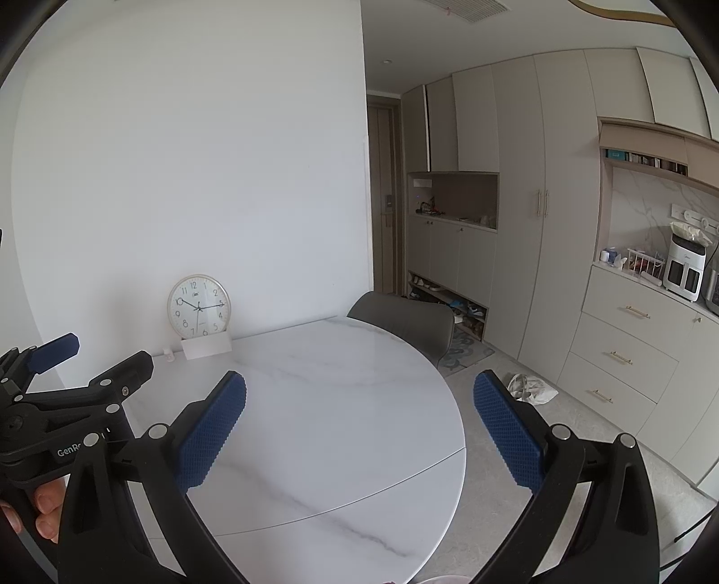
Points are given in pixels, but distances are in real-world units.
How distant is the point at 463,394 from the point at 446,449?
4.177 feet

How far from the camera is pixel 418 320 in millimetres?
1047

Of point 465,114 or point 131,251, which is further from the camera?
point 465,114

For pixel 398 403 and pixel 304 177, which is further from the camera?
pixel 304 177

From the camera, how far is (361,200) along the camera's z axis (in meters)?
1.090

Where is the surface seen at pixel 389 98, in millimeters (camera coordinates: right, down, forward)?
(322, -2076, 2374)

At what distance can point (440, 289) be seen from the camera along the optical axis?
275.4 cm

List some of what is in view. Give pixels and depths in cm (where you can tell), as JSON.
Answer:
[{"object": "white countertop appliance", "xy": [683, 270]}, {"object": "pale grey tiled floor", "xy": [494, 494], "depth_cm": 96.3}]

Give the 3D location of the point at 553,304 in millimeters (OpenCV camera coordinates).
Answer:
(1282, 63, 1503)

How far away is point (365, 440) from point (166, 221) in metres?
0.933

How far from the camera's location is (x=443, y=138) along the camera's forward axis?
2062 mm

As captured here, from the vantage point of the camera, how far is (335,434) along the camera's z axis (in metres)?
0.612

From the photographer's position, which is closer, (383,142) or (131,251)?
(131,251)

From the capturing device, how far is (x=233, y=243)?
36.27 inches

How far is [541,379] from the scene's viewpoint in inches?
62.46

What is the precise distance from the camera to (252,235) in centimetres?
94.4

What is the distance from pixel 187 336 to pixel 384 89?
9.091 ft

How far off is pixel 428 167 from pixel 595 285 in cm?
180.7
